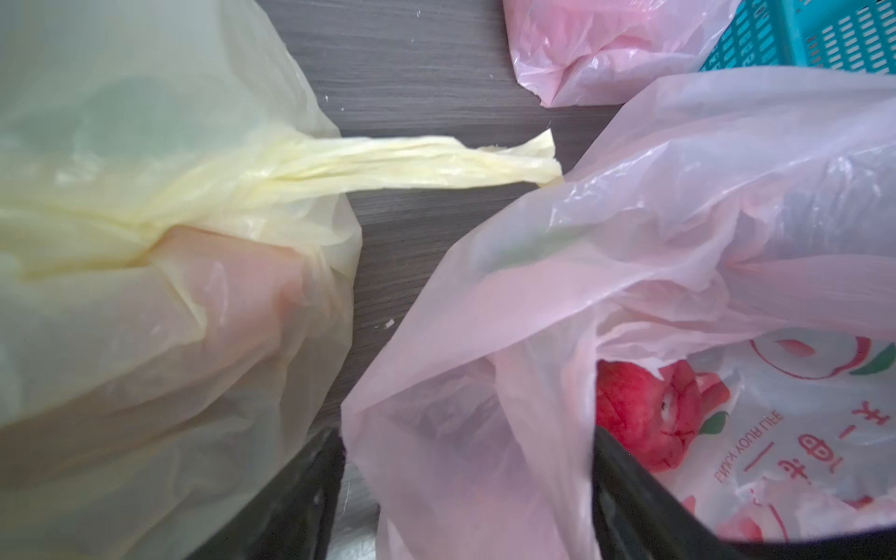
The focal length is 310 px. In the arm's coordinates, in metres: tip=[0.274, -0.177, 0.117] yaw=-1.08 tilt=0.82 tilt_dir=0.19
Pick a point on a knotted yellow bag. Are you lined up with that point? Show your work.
Knotted yellow bag: pixel (146, 243)
Going straight down, the gripper lands at: (402, 412)
Error right in the picture ≈ -0.089 m
Error up in the picture ≈ 0.053 m
Picture right, in the arm's axes = (cos(yaw), sin(yaw)) = (cos(-1.08), sin(-1.08)) = (0.471, -0.882)
Picture up, in the arm's axes = (-sin(yaw), cos(yaw)) = (0.882, 0.471)
Move = error right · picture right + error up · picture up = -0.089 · (0.471, -0.882) + 0.053 · (0.882, 0.471) = (0.005, 0.103) m
Target = tip + move = (0.274, -0.177) + (0.005, 0.103) = (0.279, -0.074) m
Length of the move = √(0.005² + 0.103²) = 0.103 m
Lined up (within 0.02 m)? 0.103 ≥ 0.02, so no
